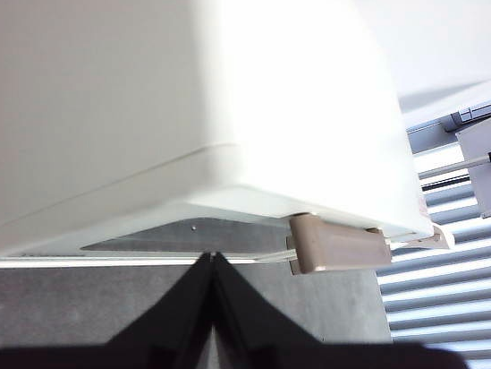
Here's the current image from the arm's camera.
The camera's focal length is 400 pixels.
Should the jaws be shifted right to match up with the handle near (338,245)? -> Yes
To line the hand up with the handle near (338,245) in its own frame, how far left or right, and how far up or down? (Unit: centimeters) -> 6.4 centimeters right and 3.2 centimeters down
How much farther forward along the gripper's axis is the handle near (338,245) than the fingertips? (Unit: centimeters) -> Approximately 8.1 centimeters
